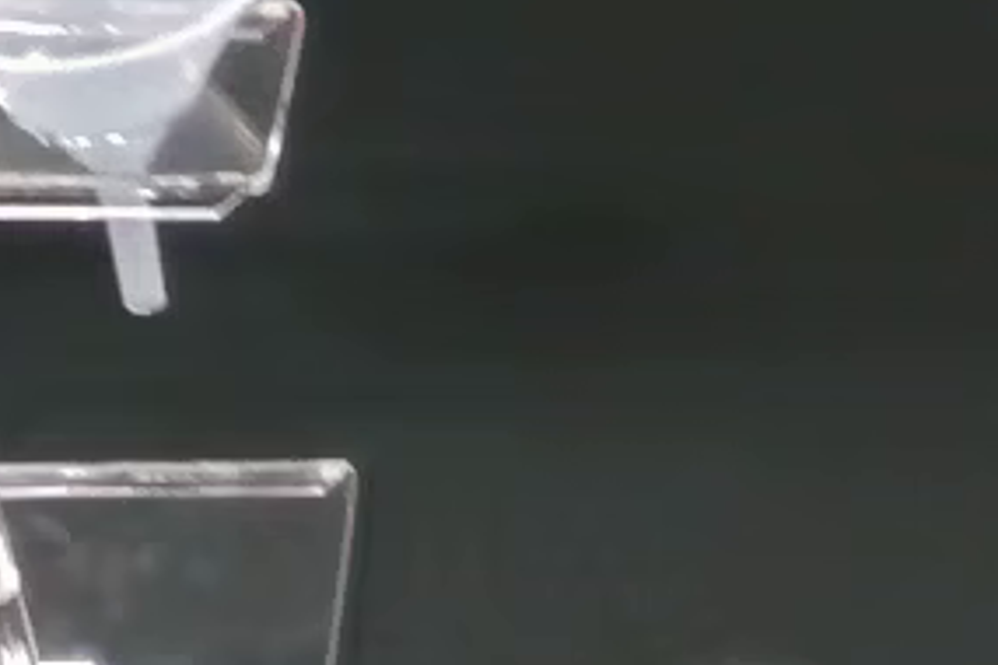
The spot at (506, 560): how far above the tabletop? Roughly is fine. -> about 0 inches
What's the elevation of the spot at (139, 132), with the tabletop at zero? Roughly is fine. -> about 7 inches
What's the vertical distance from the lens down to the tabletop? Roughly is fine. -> about 19 inches
